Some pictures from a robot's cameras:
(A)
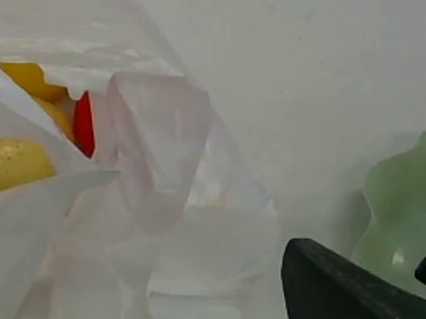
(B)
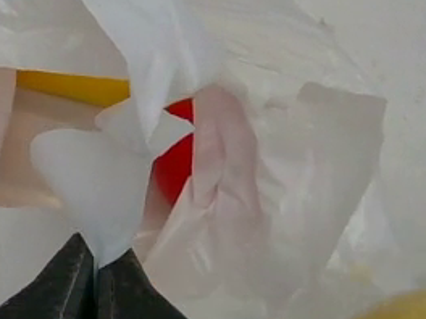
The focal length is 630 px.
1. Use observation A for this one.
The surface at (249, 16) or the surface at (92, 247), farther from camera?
the surface at (249, 16)
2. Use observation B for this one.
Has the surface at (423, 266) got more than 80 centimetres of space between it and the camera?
no
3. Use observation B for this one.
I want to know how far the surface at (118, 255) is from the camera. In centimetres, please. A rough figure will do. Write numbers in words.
twelve centimetres
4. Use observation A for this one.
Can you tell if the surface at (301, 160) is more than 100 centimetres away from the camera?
no
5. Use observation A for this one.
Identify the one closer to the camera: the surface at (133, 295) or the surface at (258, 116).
the surface at (133, 295)
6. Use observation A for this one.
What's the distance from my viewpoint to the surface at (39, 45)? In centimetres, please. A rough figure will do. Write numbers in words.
thirty-three centimetres
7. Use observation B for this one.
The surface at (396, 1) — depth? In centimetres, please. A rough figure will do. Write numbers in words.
fifty-five centimetres
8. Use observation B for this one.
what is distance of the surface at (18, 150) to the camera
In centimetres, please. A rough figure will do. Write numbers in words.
thirty-seven centimetres
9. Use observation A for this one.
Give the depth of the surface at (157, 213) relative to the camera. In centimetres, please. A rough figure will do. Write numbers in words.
thirty-eight centimetres
